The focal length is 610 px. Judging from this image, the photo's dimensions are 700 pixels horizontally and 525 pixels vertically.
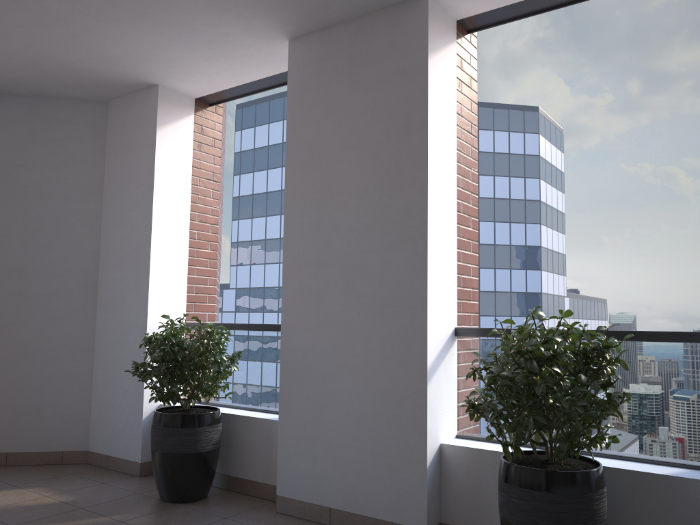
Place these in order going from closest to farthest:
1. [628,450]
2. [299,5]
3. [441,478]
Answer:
1. [628,450]
2. [441,478]
3. [299,5]

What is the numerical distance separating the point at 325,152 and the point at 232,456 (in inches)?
82.1

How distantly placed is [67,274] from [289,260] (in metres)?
2.18

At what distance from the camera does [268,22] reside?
11.9ft

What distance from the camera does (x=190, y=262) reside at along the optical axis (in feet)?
15.7

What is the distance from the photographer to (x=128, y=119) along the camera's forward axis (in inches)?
189

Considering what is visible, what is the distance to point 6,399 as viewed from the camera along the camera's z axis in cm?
464

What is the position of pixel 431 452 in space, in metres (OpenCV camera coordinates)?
(0.42, 0.97, 3.09)

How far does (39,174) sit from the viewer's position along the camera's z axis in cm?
484

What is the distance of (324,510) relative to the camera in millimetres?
3376

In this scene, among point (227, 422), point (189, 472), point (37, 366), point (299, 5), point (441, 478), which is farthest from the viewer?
point (37, 366)

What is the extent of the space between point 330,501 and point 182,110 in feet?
10.3

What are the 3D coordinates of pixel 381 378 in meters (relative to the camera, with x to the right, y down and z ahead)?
(0.17, 0.62, 3.24)

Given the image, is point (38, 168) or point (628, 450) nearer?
point (628, 450)

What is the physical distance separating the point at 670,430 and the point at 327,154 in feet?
7.47

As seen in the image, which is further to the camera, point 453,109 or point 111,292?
point 111,292

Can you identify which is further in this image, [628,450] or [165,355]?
[165,355]

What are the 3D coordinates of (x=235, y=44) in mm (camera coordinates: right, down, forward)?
(-742, -1410, 3927)

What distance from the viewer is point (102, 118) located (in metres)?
4.96

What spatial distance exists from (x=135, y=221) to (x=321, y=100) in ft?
6.15

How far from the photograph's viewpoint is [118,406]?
4.54 metres

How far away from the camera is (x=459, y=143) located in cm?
353

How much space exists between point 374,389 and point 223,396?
5.15ft
